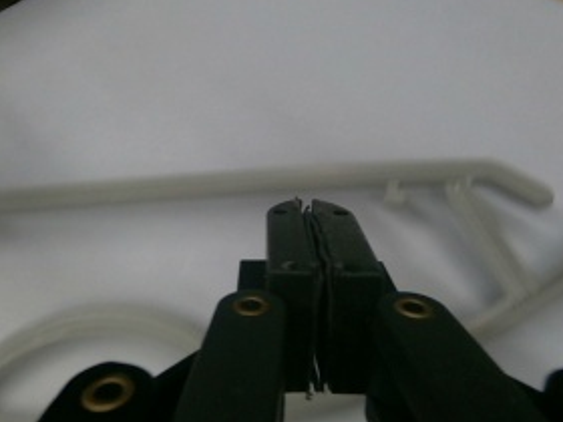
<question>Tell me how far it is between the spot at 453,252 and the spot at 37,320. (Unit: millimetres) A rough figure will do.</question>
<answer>175 mm</answer>
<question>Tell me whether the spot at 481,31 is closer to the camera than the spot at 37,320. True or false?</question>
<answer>false</answer>
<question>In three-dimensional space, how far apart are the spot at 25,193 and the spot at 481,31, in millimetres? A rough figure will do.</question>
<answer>260 mm</answer>
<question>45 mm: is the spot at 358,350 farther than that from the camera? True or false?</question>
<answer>true</answer>
